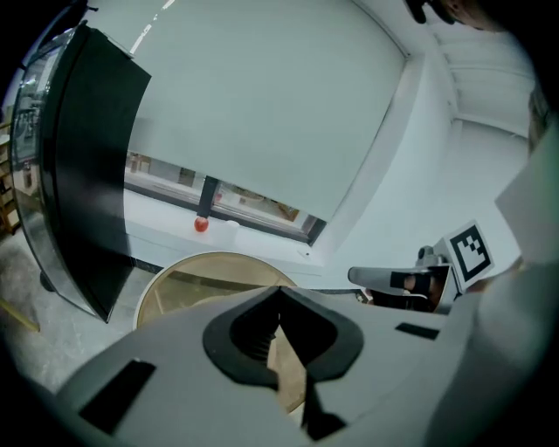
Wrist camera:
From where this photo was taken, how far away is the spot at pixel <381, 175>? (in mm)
roughly 719 mm
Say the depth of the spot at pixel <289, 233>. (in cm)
roughly 108.3 cm
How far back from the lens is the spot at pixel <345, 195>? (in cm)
roughly 92.9 cm
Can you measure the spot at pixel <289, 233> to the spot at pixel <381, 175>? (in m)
roughly 0.802 m
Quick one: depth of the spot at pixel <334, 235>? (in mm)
roughly 954 mm
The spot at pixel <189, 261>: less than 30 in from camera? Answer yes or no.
yes
